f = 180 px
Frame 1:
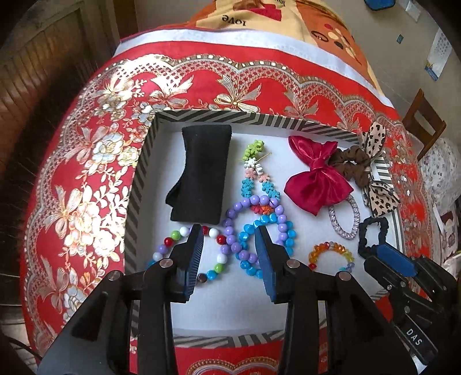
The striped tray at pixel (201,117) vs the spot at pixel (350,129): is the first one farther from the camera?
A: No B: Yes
A: No
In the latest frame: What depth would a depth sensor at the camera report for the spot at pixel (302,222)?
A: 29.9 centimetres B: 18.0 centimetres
B: 18.0 centimetres
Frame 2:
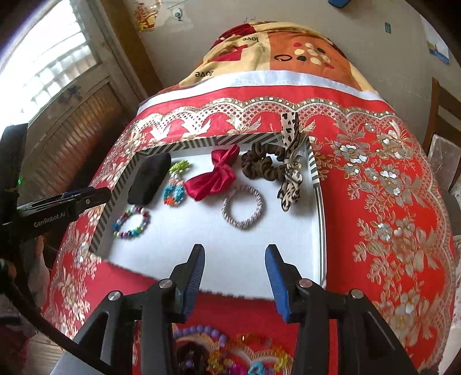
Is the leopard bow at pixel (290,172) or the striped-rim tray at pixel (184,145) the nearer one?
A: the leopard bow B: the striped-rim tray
A: the leopard bow
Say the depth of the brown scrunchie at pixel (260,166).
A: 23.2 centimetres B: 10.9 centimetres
A: 23.2 centimetres
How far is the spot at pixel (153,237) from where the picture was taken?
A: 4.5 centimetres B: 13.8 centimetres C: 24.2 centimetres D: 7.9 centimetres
C: 24.2 centimetres
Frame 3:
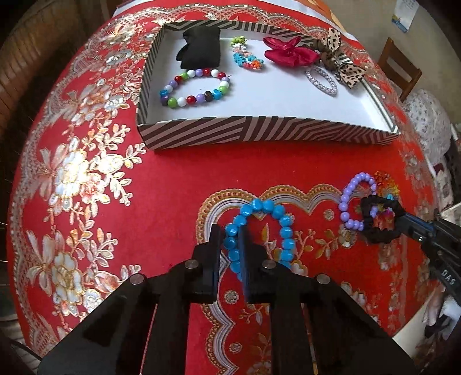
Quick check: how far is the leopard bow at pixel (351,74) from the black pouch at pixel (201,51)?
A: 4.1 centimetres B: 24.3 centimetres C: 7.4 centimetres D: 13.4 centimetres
B: 24.3 centimetres
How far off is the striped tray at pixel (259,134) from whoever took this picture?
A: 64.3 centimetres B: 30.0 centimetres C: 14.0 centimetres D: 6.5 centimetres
C: 14.0 centimetres
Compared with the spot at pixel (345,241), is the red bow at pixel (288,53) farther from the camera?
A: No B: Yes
B: Yes
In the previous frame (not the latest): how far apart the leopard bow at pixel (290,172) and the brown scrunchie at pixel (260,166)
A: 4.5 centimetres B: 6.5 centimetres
A: 4.5 centimetres
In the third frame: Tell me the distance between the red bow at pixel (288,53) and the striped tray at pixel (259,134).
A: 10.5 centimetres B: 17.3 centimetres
B: 17.3 centimetres
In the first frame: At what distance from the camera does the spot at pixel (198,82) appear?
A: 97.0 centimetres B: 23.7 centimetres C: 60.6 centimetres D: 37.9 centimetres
B: 23.7 centimetres
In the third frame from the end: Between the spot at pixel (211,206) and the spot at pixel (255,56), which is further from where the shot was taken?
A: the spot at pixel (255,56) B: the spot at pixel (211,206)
A: the spot at pixel (255,56)
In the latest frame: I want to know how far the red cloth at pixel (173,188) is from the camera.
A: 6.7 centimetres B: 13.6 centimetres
B: 13.6 centimetres
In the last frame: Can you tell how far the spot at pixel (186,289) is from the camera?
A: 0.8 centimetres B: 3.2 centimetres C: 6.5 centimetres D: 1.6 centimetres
C: 6.5 centimetres
